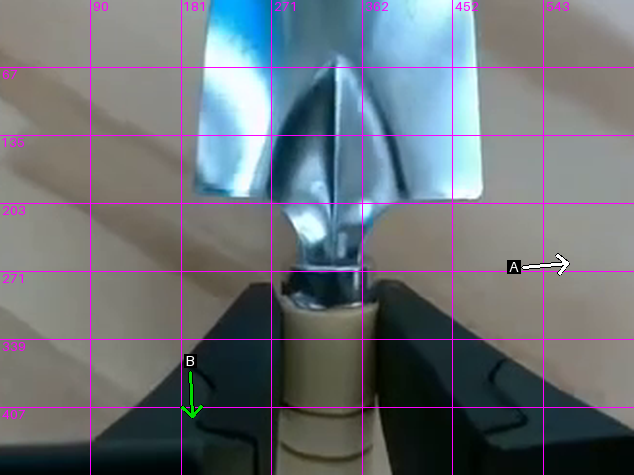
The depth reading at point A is 14.3 cm.
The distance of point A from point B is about 10.5 cm.
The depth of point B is 6.3 cm.
